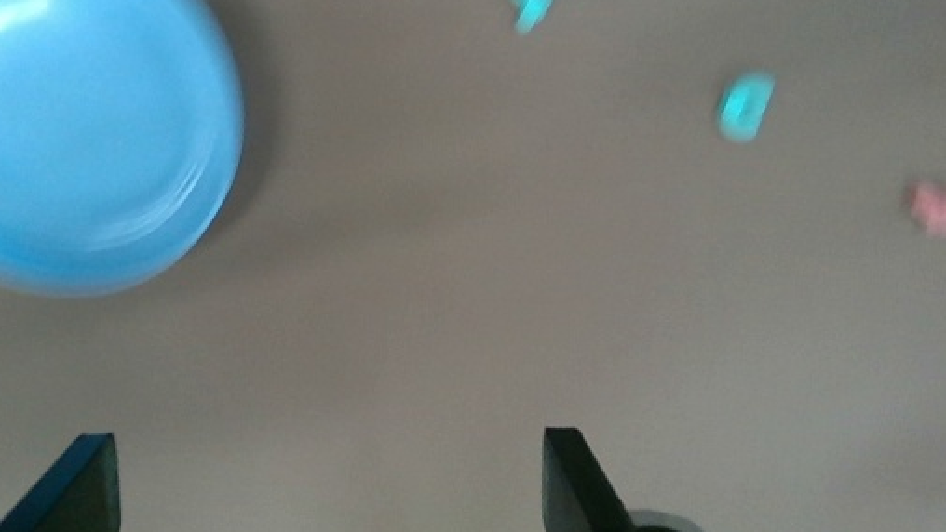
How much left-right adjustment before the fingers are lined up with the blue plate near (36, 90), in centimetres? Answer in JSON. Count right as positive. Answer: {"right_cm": -16.9}
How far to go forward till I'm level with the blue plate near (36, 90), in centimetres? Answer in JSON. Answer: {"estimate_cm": 21.9}
